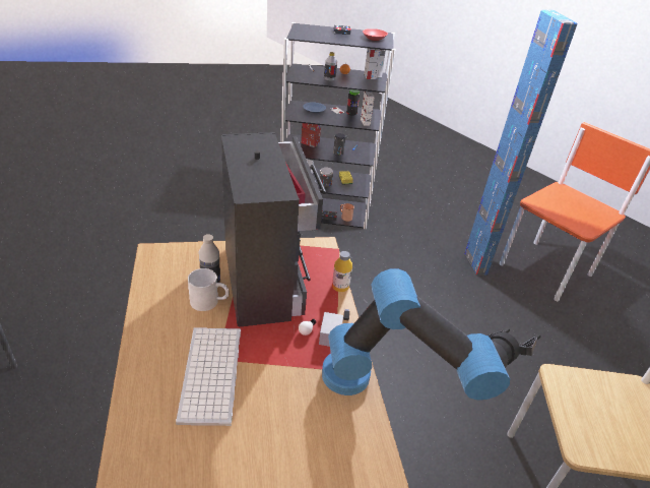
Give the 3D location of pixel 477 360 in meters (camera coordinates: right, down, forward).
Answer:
(0.321, 0.245, 1.139)

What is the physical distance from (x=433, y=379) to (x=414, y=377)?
8.8 centimetres

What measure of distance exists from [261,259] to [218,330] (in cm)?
25.7

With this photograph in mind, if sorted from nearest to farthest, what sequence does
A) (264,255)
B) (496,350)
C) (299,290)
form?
1. (496,350)
2. (264,255)
3. (299,290)

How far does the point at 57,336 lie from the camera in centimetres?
261.1

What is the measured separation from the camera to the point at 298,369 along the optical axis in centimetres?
142.0

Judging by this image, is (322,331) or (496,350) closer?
(496,350)

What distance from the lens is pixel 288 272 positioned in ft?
4.711

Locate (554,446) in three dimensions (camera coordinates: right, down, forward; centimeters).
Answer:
(99.9, 88.6, 238.0)

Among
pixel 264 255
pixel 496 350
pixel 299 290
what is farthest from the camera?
pixel 299 290

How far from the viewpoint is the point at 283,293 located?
1478mm

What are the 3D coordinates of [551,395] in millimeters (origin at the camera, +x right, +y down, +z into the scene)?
(841, 564, 2020)

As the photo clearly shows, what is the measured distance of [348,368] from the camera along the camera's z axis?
1314mm

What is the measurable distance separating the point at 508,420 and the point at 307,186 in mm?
1676

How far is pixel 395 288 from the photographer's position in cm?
121.7

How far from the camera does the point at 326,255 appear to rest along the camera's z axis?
5.925ft

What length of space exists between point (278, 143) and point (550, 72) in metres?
1.609

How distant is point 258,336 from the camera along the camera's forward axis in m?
1.499

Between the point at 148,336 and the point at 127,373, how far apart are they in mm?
132

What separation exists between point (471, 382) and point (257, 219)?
0.611m

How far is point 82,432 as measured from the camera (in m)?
2.221
